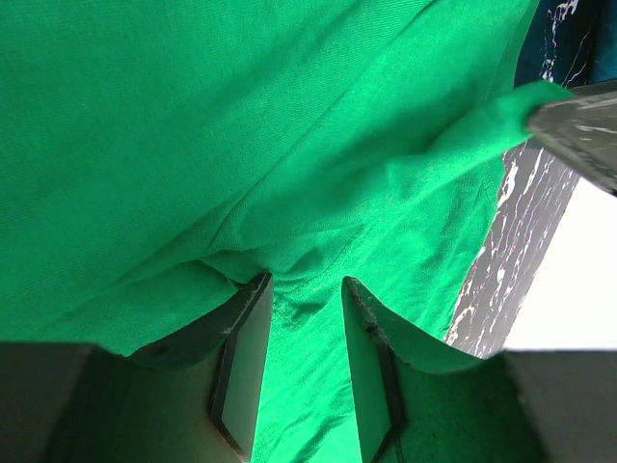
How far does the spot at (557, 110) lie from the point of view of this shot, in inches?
6.3 in
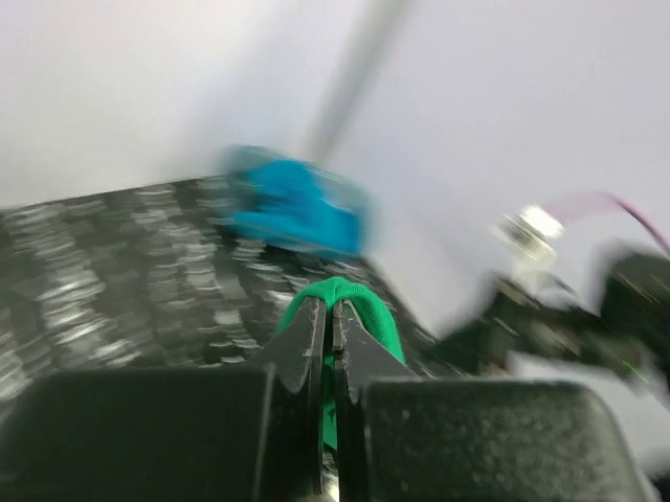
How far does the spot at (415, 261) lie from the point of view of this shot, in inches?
38.0 in
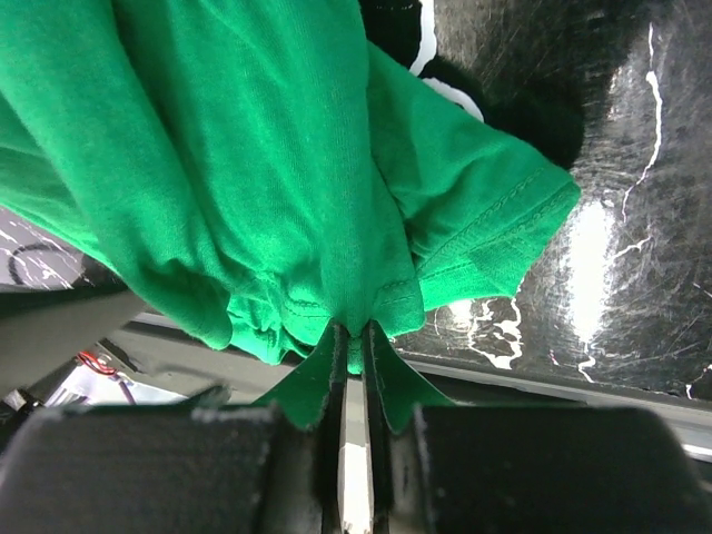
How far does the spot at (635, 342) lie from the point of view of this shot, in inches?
6.4 in
